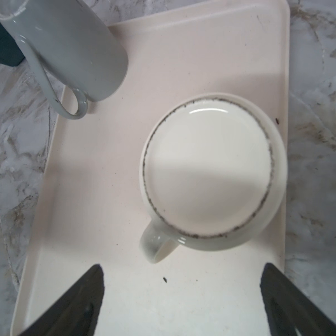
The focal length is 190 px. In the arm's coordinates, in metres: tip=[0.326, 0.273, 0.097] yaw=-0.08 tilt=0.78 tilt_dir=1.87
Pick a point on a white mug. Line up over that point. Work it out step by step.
White mug: at (211, 172)
Spot straight below the gripper: (214, 250)
Gap right in the image ≈ 0.016 m
Gap up in the image ≈ 0.047 m
Image right, in the arm's axes = (cos(yaw), sin(yaw)) = (cos(-0.08), sin(-0.08)) = (0.997, -0.080)
Image up, in the arm's axes = (-sin(yaw), cos(yaw)) = (0.080, 0.997)
Move = gap right × image right + gap up × image up = 0.016 × (0.997, -0.080) + 0.047 × (0.080, 0.997) = (0.020, 0.046) m
Target = tip + move = (0.326, 0.273) + (0.020, 0.046) = (0.346, 0.319) m
Distance to move = √(0.020² + 0.046²) = 0.050 m
Already lined up (within 0.02 m)? 0.050 ≥ 0.02, so no
